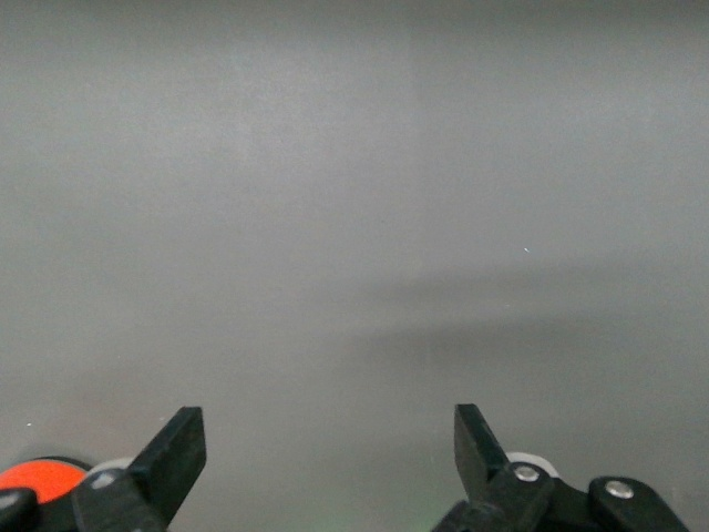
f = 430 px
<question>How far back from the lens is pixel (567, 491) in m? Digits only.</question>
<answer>0.106</answer>
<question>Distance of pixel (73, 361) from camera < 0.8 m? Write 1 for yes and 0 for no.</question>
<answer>1</answer>
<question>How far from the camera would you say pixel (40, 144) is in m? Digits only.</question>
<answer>0.520</answer>
